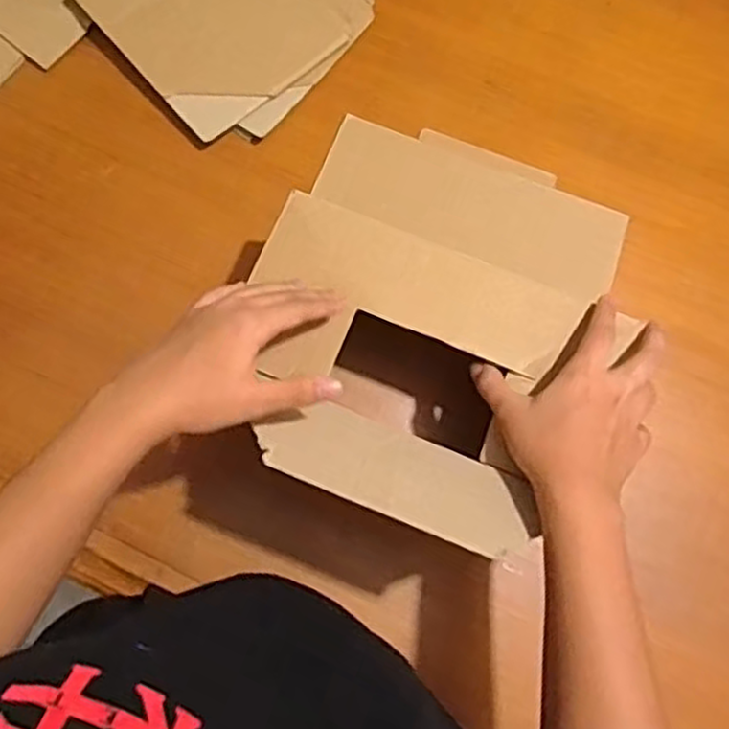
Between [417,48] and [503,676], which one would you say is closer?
[503,676]

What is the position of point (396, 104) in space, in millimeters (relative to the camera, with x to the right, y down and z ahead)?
(29, -242, 668)

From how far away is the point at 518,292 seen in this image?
1.787 ft

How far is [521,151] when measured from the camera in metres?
0.672

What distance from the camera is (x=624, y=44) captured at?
708 mm

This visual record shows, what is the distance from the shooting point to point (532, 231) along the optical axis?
2.157ft

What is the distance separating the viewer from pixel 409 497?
1.495ft

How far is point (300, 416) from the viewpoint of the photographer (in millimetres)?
483

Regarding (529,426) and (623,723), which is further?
(529,426)

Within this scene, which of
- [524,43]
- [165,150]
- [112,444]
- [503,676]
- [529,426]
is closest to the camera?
[112,444]

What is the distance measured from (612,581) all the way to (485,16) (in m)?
0.531

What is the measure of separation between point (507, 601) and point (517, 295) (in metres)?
0.219

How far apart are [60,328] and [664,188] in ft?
1.758

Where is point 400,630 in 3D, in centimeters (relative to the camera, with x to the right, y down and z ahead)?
(2.3, 18.4, 56.7)

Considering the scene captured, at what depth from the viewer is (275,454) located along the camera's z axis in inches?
17.50

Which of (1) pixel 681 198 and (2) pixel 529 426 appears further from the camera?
(1) pixel 681 198

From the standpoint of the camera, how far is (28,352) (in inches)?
22.84

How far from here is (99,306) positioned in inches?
23.45

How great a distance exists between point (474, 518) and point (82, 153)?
0.447 meters

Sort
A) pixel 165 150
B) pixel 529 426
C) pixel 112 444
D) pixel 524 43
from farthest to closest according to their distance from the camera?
1. pixel 524 43
2. pixel 165 150
3. pixel 529 426
4. pixel 112 444

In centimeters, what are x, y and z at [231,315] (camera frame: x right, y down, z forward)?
(-7.9, -3.0, 43.6)

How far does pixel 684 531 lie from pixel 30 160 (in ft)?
2.024

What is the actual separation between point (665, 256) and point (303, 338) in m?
0.352
